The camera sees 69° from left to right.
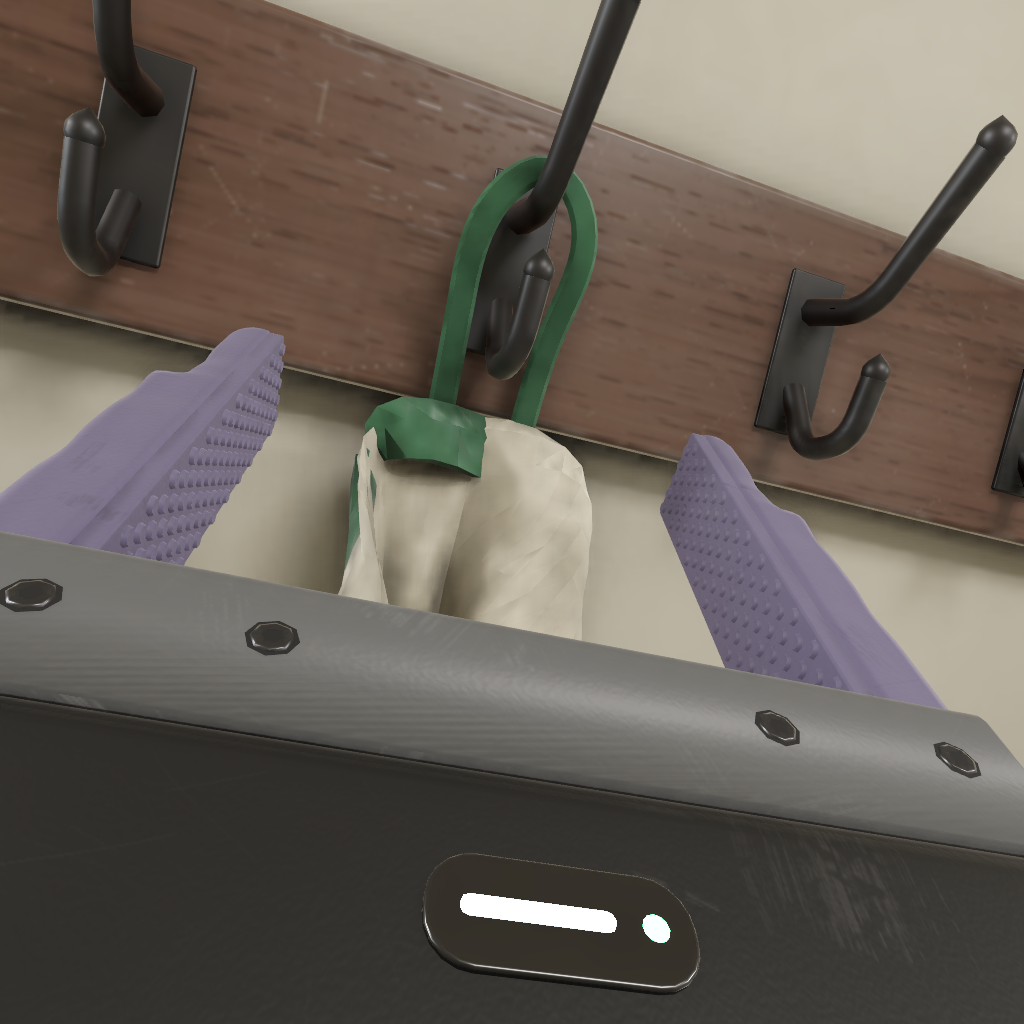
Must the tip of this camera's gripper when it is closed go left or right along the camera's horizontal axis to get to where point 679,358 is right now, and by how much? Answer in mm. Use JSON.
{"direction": "right", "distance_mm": 64}

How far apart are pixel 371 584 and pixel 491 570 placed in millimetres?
35

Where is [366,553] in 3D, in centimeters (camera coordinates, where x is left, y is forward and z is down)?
(3.9, 20.0, 1.1)

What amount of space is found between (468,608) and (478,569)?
1.3 centimetres

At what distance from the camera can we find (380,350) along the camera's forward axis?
9.03 inches

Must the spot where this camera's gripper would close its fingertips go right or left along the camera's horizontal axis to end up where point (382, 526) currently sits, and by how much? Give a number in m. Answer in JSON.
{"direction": "left", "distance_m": 0.031}

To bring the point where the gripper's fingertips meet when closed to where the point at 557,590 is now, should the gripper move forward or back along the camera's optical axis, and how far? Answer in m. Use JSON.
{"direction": "forward", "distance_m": 0.023}

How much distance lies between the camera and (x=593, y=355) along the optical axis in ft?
0.808

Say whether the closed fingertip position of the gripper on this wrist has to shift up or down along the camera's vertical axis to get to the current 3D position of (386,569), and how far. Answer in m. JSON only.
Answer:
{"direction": "down", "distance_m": 0.037}

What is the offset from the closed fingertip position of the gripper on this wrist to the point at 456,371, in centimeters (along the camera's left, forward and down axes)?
(1.0, 3.9, -2.2)

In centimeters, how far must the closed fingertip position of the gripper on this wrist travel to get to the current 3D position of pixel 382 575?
4.9

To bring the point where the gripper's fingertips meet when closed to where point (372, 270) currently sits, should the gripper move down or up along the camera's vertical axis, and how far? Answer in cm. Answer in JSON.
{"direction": "up", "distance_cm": 5.3}

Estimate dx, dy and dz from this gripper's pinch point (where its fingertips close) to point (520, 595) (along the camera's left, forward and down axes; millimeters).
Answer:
(-9, 20, 44)

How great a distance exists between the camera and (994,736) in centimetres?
8.3

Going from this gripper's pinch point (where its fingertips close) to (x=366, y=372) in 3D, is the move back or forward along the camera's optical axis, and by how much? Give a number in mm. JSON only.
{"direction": "forward", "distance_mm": 45}

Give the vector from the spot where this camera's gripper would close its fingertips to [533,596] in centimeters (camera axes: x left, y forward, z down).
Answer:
(-1.3, 1.9, 4.4)

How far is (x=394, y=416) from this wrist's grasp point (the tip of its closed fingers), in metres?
0.038

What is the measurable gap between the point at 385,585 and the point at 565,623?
53mm

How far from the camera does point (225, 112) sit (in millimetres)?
211

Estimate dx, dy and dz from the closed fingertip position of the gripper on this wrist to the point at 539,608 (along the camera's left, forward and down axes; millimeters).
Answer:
(-14, 19, 47)
